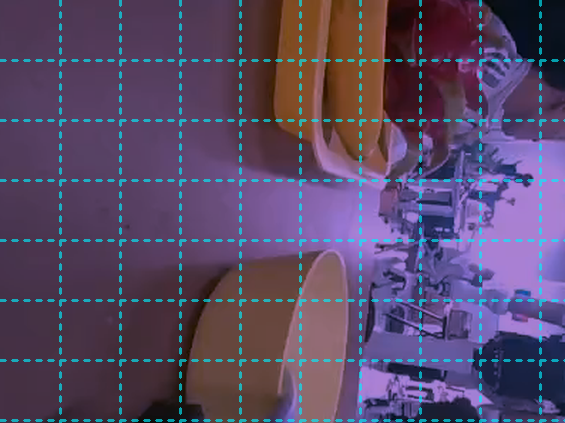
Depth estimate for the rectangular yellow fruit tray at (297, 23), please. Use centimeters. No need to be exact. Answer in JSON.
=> {"result_cm": 29}
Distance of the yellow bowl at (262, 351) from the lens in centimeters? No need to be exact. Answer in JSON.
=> {"result_cm": 21}
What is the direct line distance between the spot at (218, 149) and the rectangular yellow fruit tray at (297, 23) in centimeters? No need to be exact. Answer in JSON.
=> {"result_cm": 9}
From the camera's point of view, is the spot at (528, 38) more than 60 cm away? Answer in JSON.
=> {"result": true}
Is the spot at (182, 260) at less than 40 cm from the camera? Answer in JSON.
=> {"result": true}
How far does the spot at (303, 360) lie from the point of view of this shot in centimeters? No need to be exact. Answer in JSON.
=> {"result_cm": 31}
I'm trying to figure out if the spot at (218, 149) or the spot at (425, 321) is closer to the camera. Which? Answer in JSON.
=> {"result": "spot at (218, 149)"}
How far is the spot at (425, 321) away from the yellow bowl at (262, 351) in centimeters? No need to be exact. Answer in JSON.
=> {"result_cm": 566}
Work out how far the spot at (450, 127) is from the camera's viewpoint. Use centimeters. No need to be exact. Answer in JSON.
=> {"result_cm": 39}
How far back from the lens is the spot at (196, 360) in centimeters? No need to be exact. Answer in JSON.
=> {"result_cm": 23}
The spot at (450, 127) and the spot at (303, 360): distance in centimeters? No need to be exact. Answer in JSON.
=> {"result_cm": 20}
